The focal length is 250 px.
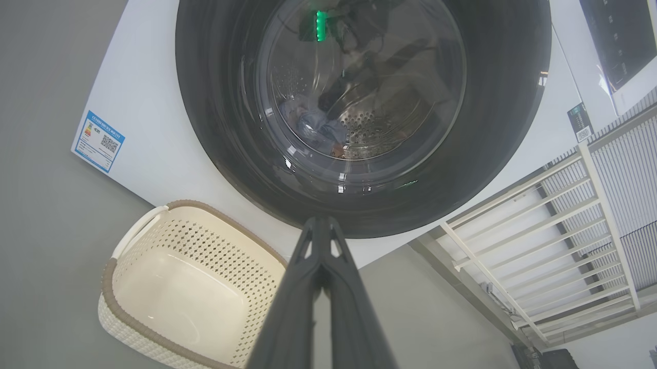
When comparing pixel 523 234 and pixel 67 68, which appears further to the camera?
pixel 523 234

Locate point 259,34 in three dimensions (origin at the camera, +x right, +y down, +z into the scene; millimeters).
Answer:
(-91, -213, 318)

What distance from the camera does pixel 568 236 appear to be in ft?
5.084

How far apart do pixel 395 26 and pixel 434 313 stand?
4.442ft

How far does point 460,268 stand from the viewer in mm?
1840

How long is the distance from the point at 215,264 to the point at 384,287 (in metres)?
0.745

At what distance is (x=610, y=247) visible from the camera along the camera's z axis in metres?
1.604

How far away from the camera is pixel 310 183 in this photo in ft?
1.416

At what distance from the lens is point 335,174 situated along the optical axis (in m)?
0.456

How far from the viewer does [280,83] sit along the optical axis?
36.9cm

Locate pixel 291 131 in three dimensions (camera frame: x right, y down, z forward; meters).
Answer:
(-0.063, -0.109, 0.413)

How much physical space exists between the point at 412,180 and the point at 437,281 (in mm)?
1436

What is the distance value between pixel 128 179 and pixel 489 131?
62.1 cm

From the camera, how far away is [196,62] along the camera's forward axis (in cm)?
30.9

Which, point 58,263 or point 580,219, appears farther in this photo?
point 580,219

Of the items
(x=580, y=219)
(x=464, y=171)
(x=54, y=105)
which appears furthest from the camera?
(x=580, y=219)

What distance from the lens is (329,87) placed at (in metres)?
0.376
